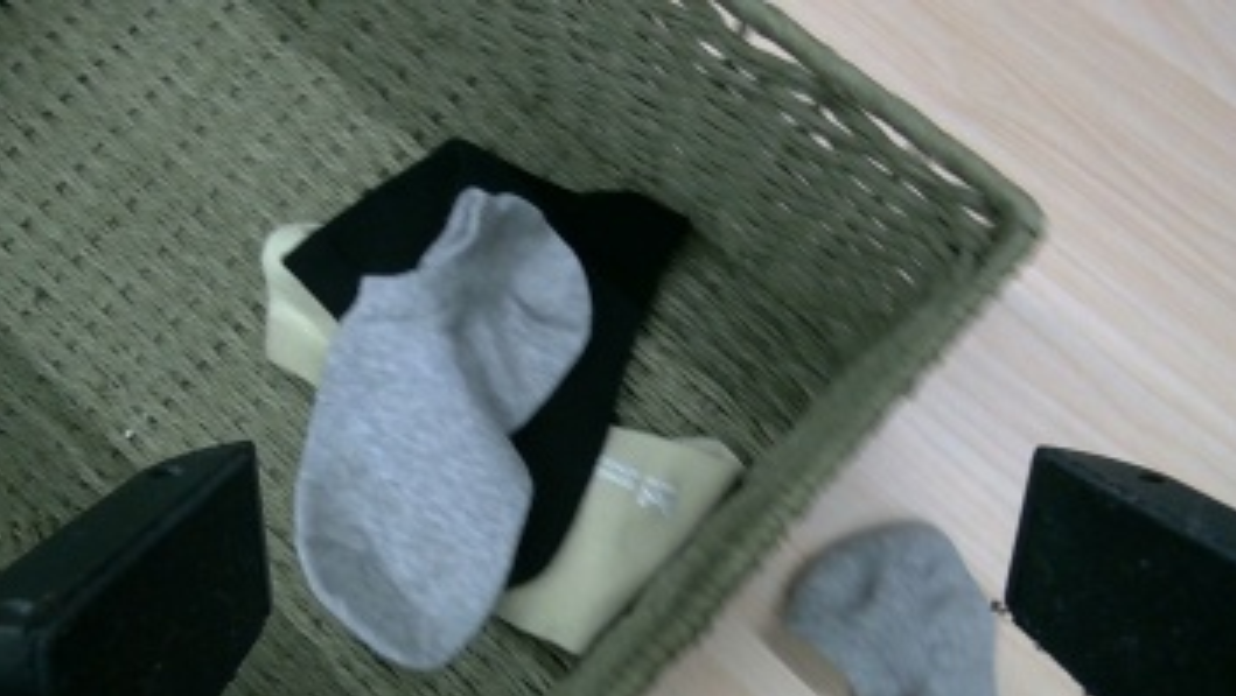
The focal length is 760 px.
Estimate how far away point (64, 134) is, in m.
0.31
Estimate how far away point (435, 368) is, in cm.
23.5
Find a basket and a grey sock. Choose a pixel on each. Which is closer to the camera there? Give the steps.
Basket: pixel (75, 152), depth ≈ 31.3 cm
Grey sock: pixel (460, 337), depth ≈ 24.2 cm
Compare the depths: 24.2 < 31.3
Closer: grey sock
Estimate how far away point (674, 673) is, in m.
0.27
